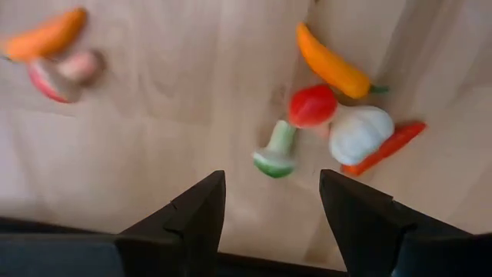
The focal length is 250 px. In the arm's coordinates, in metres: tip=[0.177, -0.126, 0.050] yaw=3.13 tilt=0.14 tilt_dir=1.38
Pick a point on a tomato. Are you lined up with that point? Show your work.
Tomato: pixel (312, 105)
Where the gripper would land: (266, 126)
Error right in the picture ≈ 0.024 m
Error up in the picture ≈ 0.022 m
Picture right, in the arm's axes = (cos(yaw), sin(yaw)) = (cos(3.13), sin(3.13)) = (-1.000, 0.012)
Picture up, in the arm's axes = (-sin(yaw), cos(yaw)) = (-0.012, -1.000)
Move = error right × picture right + error up × picture up = 0.024 × (-1.000, 0.012) + 0.022 × (-0.012, -1.000) = (-0.024, -0.022) m
Target = tip + move = (0.177, -0.126) + (-0.024, -0.022) = (0.153, -0.148) m
Length of the move = √((-0.024)² + (-0.022)²) = 0.033 m
Lined up (within 0.02 m)? 0.033 ≥ 0.02, so no
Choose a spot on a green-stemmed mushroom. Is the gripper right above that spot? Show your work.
Green-stemmed mushroom: pixel (277, 154)
Where the gripper would land: (266, 126)
Error right in the picture ≈ 0.007 m
Error up in the picture ≈ -0.011 m
Picture right, in the arm's axes = (cos(yaw), sin(yaw)) = (cos(3.13), sin(3.13)) = (-1.000, 0.012)
Picture up, in the arm's axes = (-sin(yaw), cos(yaw)) = (-0.012, -1.000)
Move = error right × picture right + error up × picture up = 0.007 × (-1.000, 0.012) + (-0.011) × (-0.012, -1.000) = (-0.007, 0.011) m
Target = tip + move = (0.177, -0.126) + (-0.007, 0.011) = (0.170, -0.115) m
Length of the move = √((-0.007)² + 0.011²) = 0.013 m
Lined up (within 0.02 m)? 0.013 < 0.02, so yes
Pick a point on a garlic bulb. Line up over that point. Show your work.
Garlic bulb: pixel (360, 132)
Where the gripper would land: (266, 126)
Error right in the picture ≈ 0.049 m
Error up in the picture ≈ 0.011 m (measured in the arm's xy plane; from this camera angle, the point appears below the landing spot)
Picture right, in the arm's axes = (cos(yaw), sin(yaw)) = (cos(3.13), sin(3.13)) = (-1.000, 0.012)
Picture up, in the arm's axes = (-sin(yaw), cos(yaw)) = (-0.012, -1.000)
Move = error right × picture right + error up × picture up = 0.049 × (-1.000, 0.012) + 0.011 × (-0.012, -1.000) = (-0.049, -0.010) m
Target = tip + move = (0.177, -0.126) + (-0.049, -0.010) = (0.128, -0.136) m
Length of the move = √((-0.049)² + (-0.010)²) = 0.050 m
Lined up already (within 0.02 m)? 0.050 ≥ 0.02, so no
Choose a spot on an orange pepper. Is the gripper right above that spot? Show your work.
Orange pepper: pixel (331, 68)
Where the gripper would land: (266, 126)
Error right in the picture ≈ 0.034 m
Error up in the picture ≈ 0.040 m
Picture right, in the arm's axes = (cos(yaw), sin(yaw)) = (cos(3.13), sin(3.13)) = (-1.000, 0.012)
Picture up, in the arm's axes = (-sin(yaw), cos(yaw)) = (-0.012, -1.000)
Move = error right × picture right + error up × picture up = 0.034 × (-1.000, 0.012) + 0.040 × (-0.012, -1.000) = (-0.034, -0.040) m
Target = tip + move = (0.177, -0.126) + (-0.034, -0.040) = (0.143, -0.166) m
Length of the move = √((-0.034)² + (-0.040)²) = 0.052 m
Lined up (within 0.02 m)? 0.052 ≥ 0.02, so no
